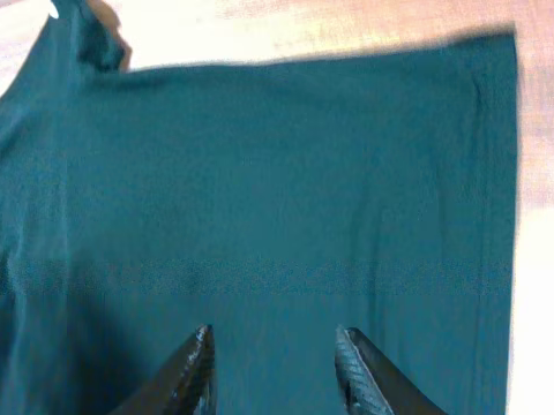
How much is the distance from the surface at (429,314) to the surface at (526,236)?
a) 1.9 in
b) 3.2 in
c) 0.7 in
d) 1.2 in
b) 3.2 in
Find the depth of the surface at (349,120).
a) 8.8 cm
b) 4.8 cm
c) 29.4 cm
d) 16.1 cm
c) 29.4 cm
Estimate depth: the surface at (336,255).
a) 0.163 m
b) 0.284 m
b) 0.284 m
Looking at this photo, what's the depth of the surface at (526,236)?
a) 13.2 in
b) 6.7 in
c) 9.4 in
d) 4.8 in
c) 9.4 in
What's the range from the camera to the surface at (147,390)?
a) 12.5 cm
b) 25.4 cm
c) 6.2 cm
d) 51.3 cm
c) 6.2 cm
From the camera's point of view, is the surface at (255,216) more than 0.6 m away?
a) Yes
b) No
b) No
